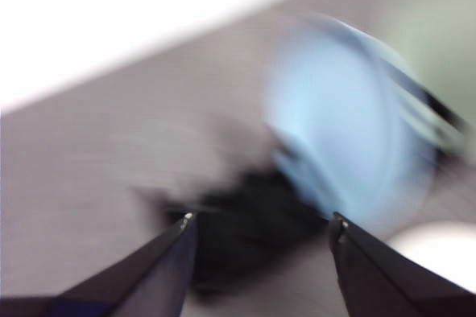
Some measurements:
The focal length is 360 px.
[request] What's the remaining forward stroke to the rack at column 250, row 232?
[reply] 27 cm.
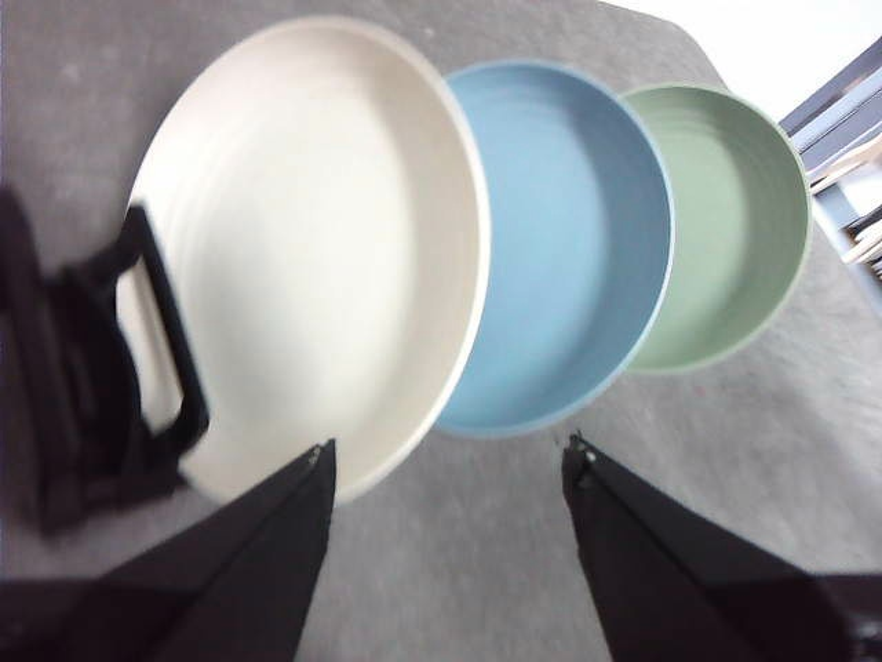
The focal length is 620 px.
[request] What's the remaining forward stroke to the yellow plate at column 309, row 247?
[reply] 19 cm.
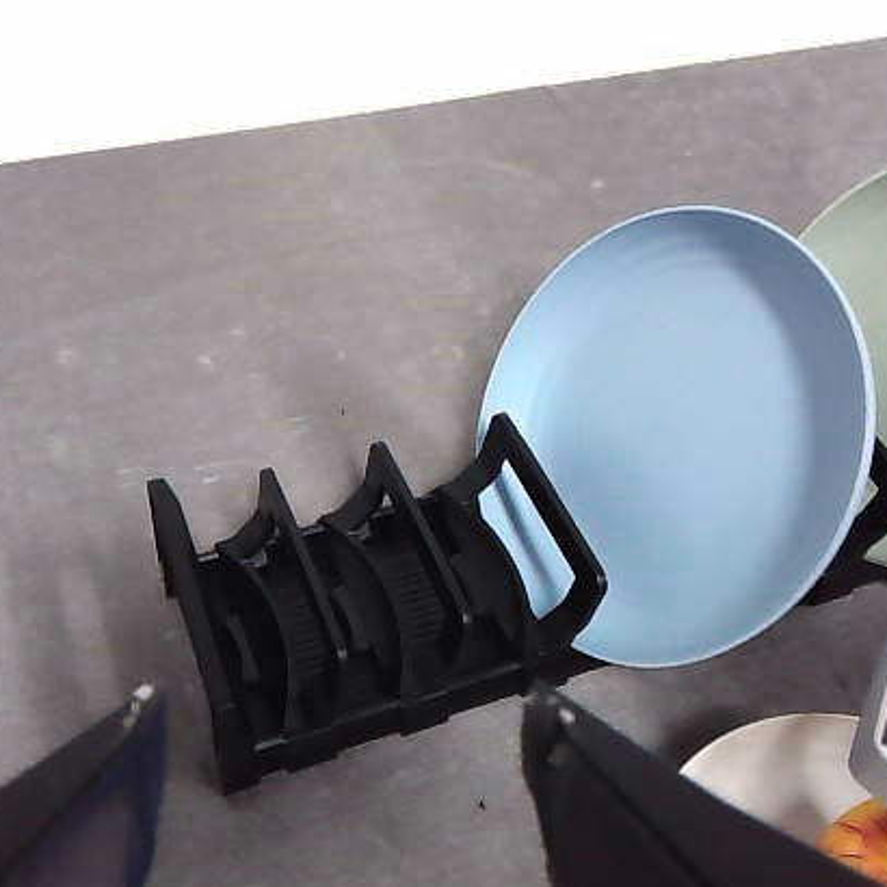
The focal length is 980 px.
[request] What's the remaining forward stroke to the rack at column 353, row 609?
[reply] 33 cm.
